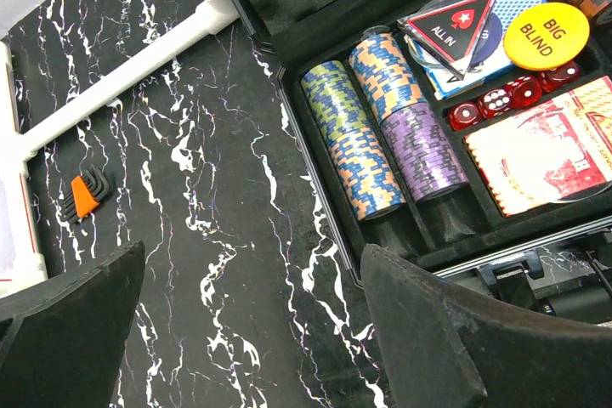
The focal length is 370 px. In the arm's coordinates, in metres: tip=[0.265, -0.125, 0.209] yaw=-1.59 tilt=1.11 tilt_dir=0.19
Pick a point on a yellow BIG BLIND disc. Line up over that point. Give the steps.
Yellow BIG BLIND disc: at (547, 33)
Going straight down, the gripper lands at: (340, 265)
Offset right in the image ~ 0.160 m
Offset up in the image ~ 0.158 m
Image right, in the arm's axes = (cos(yaw), sin(yaw)) = (cos(-1.59), sin(-1.59)) = (-0.019, -1.000)
Image up, in the arm's axes = (-sin(yaw), cos(yaw)) = (1.000, -0.019)
Move = offset right * image right + offset up * image up = 0.160 * (-0.019, -1.000) + 0.158 * (1.000, -0.019) = (0.155, -0.163) m
Target = tip + move = (0.265, -0.125) + (0.155, -0.163) = (0.420, -0.288) m
Distance to move = sqrt(0.155**2 + (-0.163)**2) = 0.225 m
Lined up before moving (within 0.02 m)? 0.225 >= 0.02, so no
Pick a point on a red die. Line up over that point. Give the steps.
Red die: at (465, 115)
Going straight down, the gripper lands at: (340, 265)
Offset right in the image ~ 0.105 m
Offset up in the image ~ 0.111 m
Image right, in the arm's axes = (cos(yaw), sin(yaw)) = (cos(-1.59), sin(-1.59)) = (-0.019, -1.000)
Image up, in the arm's axes = (-sin(yaw), cos(yaw)) = (1.000, -0.019)
Move = offset right * image right + offset up * image up = 0.105 * (-0.019, -1.000) + 0.111 * (1.000, -0.019) = (0.109, -0.107) m
Target = tip + move = (0.265, -0.125) + (0.109, -0.107) = (0.374, -0.232) m
Distance to move = sqrt(0.109**2 + (-0.107)**2) = 0.153 m
Lined up before moving (within 0.02 m)? 0.153 >= 0.02, so no
